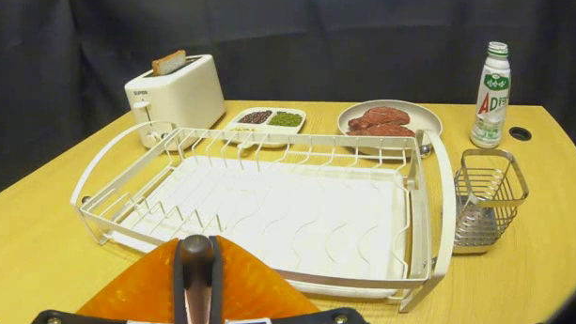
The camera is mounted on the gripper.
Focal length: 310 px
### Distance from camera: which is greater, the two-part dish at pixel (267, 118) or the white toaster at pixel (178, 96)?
The two-part dish

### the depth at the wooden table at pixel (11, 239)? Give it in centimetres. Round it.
34 centimetres

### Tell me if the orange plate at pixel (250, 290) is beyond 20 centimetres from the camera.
No

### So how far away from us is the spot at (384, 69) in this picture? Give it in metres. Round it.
0.72 metres

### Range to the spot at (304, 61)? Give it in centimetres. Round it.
76 centimetres

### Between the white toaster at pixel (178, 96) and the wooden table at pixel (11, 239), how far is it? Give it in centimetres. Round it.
44 centimetres

